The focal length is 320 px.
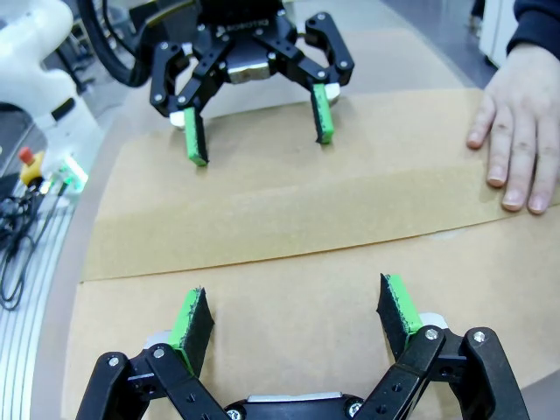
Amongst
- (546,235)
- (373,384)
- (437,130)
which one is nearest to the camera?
(373,384)

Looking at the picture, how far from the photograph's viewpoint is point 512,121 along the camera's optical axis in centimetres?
18.0

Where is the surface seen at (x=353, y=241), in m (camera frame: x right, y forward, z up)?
(0.040, 0.169, -0.013)

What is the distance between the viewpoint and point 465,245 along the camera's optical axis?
15.5 centimetres

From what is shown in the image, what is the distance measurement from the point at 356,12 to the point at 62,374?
10.890 ft

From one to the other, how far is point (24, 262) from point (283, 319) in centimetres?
65.4

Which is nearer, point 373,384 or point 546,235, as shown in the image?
point 373,384

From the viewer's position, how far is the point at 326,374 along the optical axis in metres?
0.13

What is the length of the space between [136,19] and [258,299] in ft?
7.79

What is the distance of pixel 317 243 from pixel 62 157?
0.59m

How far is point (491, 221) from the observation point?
0.16m

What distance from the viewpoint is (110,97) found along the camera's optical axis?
2242mm

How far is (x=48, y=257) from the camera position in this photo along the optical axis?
509 millimetres

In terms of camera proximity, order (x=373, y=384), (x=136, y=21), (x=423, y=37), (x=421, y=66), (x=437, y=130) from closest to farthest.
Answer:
(x=373, y=384) < (x=437, y=130) < (x=421, y=66) < (x=136, y=21) < (x=423, y=37)

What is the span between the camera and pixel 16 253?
53.4 centimetres

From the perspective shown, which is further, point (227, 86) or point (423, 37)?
point (423, 37)

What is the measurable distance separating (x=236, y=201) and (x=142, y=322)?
92 mm

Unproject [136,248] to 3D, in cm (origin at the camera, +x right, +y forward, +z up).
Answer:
(-9.1, 18.6, -2.0)

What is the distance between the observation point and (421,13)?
2.58 m

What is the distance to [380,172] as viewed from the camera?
19.6cm

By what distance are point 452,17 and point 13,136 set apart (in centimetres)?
445.3

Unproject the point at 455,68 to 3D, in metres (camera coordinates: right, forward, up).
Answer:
(1.244, 1.861, 1.051)
